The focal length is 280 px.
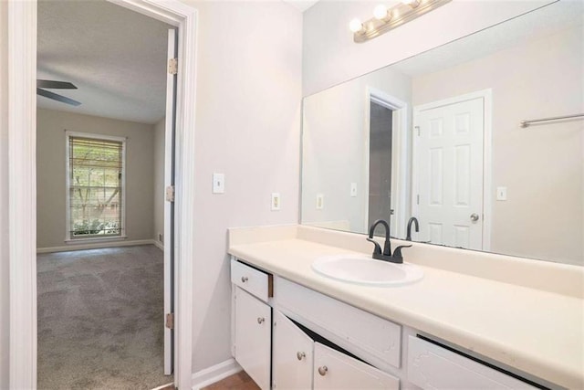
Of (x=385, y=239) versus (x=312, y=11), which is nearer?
(x=385, y=239)

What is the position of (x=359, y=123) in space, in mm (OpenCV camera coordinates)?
(420, -445, 1780)

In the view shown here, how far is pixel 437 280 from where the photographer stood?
3.54 feet

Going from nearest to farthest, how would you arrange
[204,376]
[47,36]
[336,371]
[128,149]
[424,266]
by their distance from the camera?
[336,371], [424,266], [204,376], [47,36], [128,149]

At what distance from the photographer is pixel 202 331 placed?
1.61 metres

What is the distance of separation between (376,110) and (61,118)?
536 centimetres

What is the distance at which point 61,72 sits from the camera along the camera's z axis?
3.13 meters

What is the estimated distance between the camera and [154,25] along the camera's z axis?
2.21 meters

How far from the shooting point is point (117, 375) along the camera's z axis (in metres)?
1.66

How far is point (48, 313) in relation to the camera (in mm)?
2436

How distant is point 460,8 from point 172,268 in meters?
1.91

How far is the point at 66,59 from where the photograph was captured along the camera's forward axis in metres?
2.80

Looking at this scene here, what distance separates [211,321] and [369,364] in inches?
40.3

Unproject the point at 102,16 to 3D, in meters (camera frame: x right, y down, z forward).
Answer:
(-1.39, -1.30, 2.08)

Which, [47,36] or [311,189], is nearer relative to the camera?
[311,189]

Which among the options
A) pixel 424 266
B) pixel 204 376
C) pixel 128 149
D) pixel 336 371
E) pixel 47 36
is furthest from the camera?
pixel 128 149

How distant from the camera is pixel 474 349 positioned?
0.67 meters

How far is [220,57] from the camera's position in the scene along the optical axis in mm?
1615

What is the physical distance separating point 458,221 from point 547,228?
0.97 feet

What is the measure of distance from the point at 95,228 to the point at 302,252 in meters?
5.10

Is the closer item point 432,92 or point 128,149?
point 432,92

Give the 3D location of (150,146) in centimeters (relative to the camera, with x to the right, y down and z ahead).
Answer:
(-277, -94, 555)

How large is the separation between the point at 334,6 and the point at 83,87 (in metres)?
3.41
